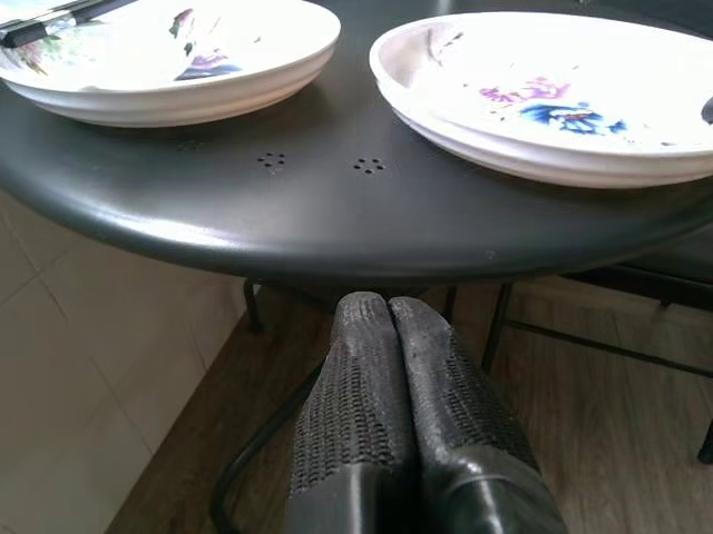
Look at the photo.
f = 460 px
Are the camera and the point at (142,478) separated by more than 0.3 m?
Yes.
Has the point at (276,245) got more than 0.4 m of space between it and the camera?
No.
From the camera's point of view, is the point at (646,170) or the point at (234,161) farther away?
The point at (234,161).
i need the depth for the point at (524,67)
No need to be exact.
Around 0.32 m.
